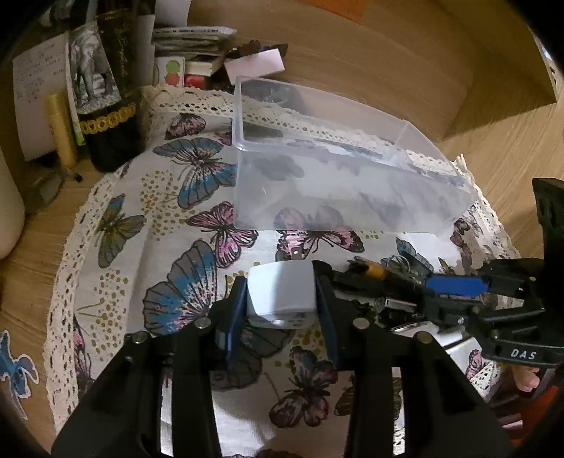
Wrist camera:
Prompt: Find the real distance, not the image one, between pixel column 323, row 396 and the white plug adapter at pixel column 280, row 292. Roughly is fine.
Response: 7cm

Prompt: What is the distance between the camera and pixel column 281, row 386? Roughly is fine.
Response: 10cm

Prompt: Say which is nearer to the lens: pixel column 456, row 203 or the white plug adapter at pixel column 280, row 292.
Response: The white plug adapter at pixel column 280, row 292

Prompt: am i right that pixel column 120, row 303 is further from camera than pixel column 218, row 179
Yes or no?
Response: No

